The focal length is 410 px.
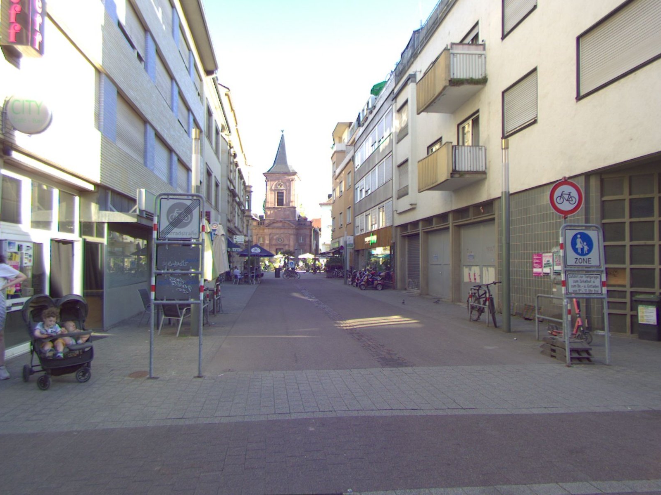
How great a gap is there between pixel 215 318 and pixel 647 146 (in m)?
10.3

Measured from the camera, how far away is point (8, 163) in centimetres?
655

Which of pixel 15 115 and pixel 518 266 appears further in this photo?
pixel 518 266

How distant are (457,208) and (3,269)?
1543 cm

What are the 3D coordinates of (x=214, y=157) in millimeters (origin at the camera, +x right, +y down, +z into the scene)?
(-8414, -6267, 29227)

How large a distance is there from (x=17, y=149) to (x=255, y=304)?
361 inches

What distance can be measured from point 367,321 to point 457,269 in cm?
776

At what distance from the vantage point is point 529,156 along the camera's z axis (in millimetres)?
11863

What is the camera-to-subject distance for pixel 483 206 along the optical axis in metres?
15.1

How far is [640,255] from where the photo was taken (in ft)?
30.9

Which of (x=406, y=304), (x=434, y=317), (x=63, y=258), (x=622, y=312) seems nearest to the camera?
(x=63, y=258)

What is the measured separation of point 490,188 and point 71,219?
1230 cm

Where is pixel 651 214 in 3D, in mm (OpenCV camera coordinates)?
(7036, -687, 9283)

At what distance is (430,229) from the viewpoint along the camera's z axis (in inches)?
798

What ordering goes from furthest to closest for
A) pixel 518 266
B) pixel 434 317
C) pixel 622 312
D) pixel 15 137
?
pixel 518 266
pixel 434 317
pixel 622 312
pixel 15 137

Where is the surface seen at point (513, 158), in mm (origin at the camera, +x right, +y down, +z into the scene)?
(5505, -2597, 12571)

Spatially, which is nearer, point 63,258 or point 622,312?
point 63,258

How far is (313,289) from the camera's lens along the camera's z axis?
76.1 feet

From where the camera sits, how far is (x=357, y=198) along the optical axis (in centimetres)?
3475

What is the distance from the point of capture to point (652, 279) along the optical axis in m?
9.28

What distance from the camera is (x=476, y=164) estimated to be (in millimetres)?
14296

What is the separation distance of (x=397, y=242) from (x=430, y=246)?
414 centimetres

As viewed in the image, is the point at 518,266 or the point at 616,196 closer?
the point at 616,196
